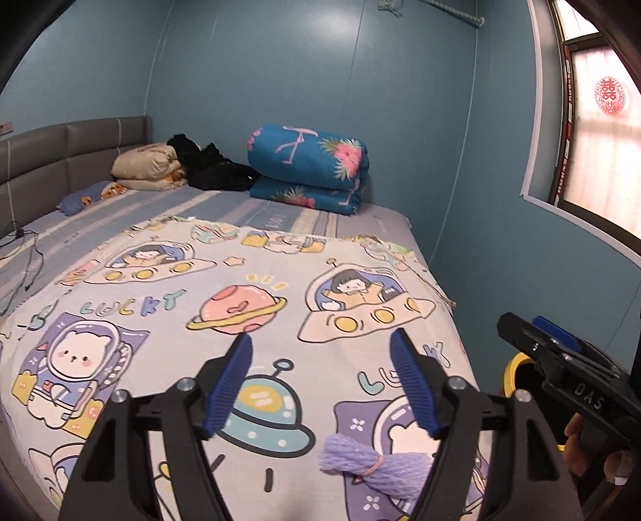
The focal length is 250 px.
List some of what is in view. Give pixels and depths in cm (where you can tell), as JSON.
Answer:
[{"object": "cartoon-print bed cover", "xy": [200, 281], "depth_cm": 52.1}, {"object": "purple foam net", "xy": [377, 469]}]

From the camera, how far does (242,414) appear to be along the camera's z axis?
27.1 cm

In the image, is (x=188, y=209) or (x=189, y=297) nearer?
(x=189, y=297)

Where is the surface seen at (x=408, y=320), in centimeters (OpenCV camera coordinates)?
(18.7, 10.3, 49.1)

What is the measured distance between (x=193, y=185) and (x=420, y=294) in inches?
63.39

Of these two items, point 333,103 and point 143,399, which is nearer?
point 143,399

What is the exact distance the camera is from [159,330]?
36.7 cm

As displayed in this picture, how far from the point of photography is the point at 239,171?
1520 mm

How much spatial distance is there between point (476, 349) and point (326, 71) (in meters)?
1.885

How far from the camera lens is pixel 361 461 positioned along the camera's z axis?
0.199m

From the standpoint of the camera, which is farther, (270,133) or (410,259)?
(270,133)

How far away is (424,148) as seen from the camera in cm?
141.9

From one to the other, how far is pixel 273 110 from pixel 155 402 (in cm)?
185.5

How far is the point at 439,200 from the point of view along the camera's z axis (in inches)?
61.73

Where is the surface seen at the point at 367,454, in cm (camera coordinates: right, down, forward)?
(5.0, 19.1, 20.2)

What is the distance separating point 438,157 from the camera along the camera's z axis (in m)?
1.427

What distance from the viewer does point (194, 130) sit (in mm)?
1569

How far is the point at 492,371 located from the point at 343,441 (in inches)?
34.58
